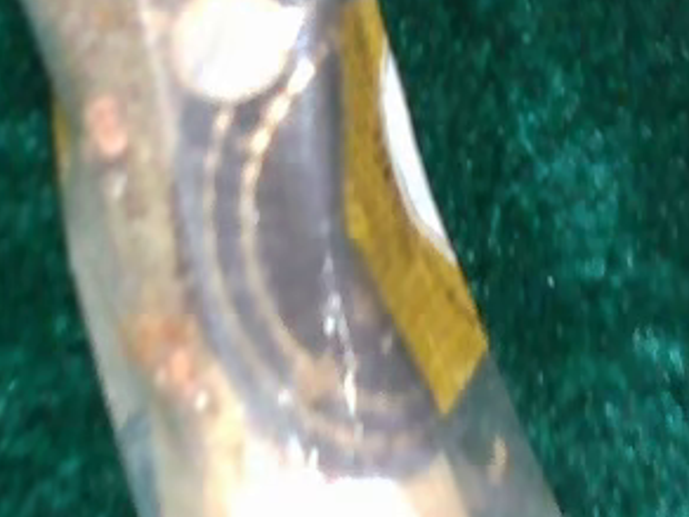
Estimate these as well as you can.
The point at (256, 55) lies at roughly 135 mm from the camera.
Seen from the camera, of the point at (487, 102) and the point at (329, 171) the further one is the point at (487, 102).
The distance between the lens and the point at (284, 499) is 147 mm.
